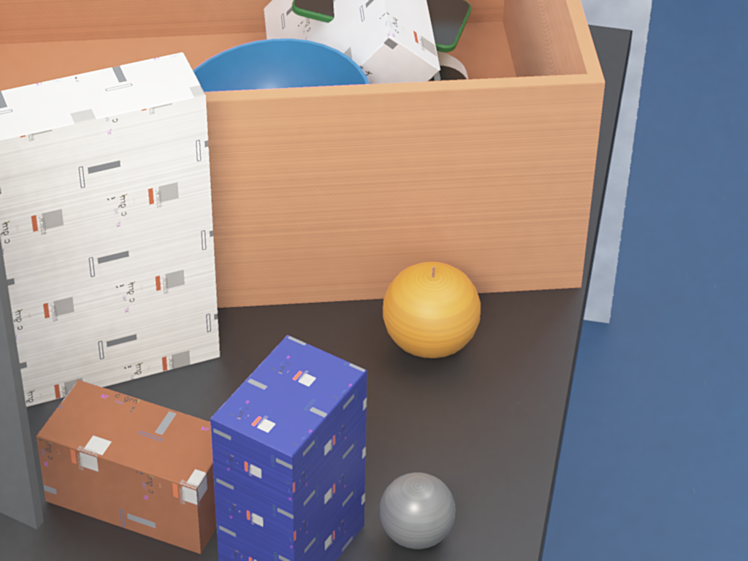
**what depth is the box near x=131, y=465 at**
approx. 1.45 m

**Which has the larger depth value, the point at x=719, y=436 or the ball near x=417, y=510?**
the point at x=719, y=436

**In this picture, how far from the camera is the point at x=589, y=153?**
approx. 1.61 m

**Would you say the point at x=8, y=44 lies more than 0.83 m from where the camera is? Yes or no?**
yes

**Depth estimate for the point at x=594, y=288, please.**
approx. 2.58 m

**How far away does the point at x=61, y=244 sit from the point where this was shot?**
approx. 1.50 m

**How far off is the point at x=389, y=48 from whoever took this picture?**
approx. 1.72 m

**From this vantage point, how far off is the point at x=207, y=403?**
approx. 1.60 m

